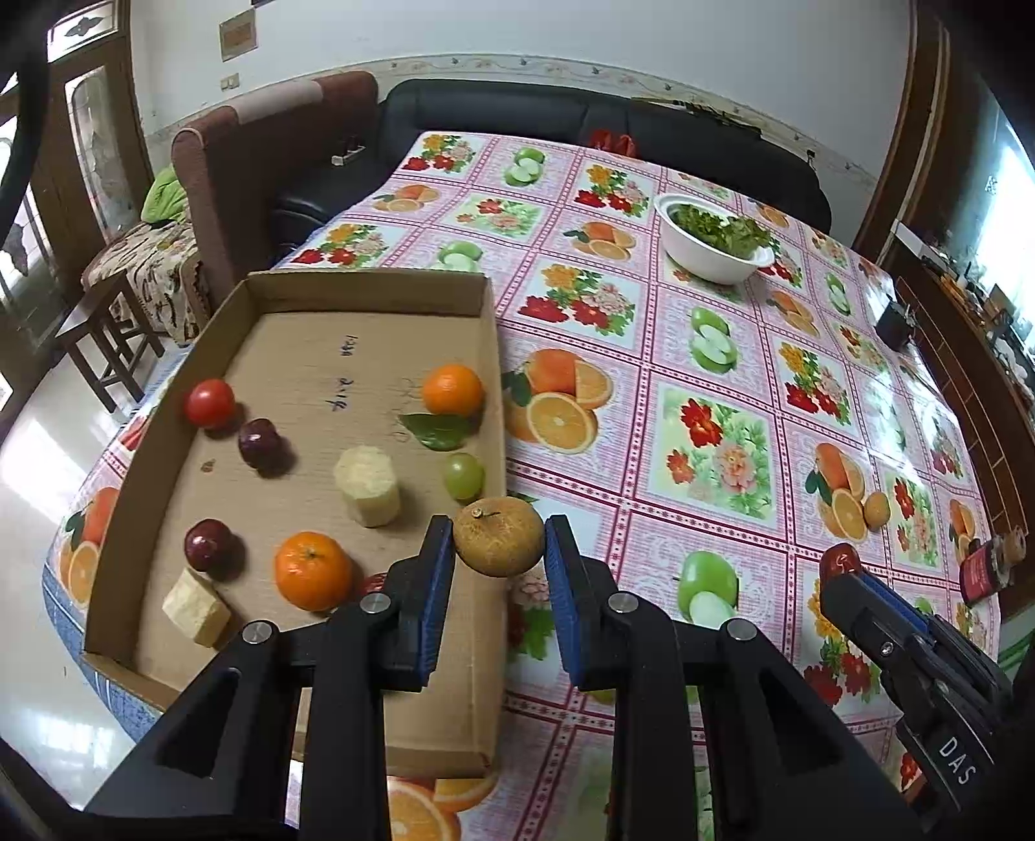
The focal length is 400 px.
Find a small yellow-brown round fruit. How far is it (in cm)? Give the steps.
Pixel: (497, 535)
Endpoints: (453, 537), (544, 537)
Size in pixels = 544 - 453 = 91 px
Real size ~ 2.6 cm
Distance = focal length * real size / size in pixels = 400 * 2.6 / 91 = 11.4 cm
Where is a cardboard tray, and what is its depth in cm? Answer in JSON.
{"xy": [278, 339], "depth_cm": 27.2}
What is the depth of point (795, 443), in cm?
25.2
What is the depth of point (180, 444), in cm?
19.9
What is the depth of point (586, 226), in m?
0.422
